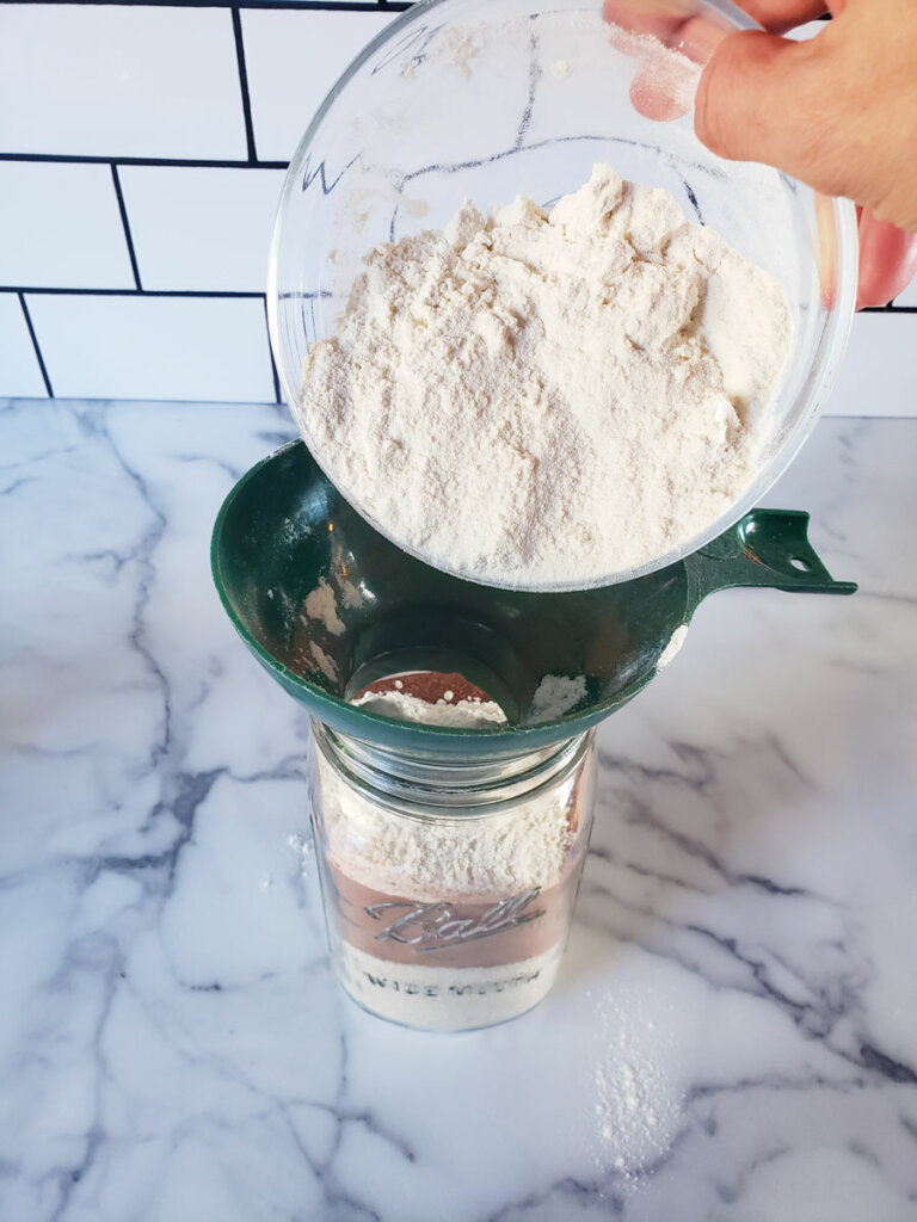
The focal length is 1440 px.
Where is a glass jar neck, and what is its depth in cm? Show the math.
Pixel: (449, 772)
Endpoints: (324, 758), (573, 767)
Span in the image = sqrt((573 - 324)^2 + (767 - 758)^2) = 249 px
True span ≈ 8.1 cm
Distance from the camera = focal length * true span / span in the image = 1440 * 8.1 / 249 = 46.8 cm
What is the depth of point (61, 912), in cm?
55.6
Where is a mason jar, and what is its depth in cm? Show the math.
Pixel: (449, 874)
Endpoints: (431, 1028), (461, 761)
Span in the image = sqrt((461 - 431)^2 + (1028 - 761)^2) = 269 px
True span ≈ 9.3 cm
Distance from the camera = focal length * true span / span in the image = 1440 * 9.3 / 269 = 49.8 cm
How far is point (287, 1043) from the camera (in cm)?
52.8
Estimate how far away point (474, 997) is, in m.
0.53
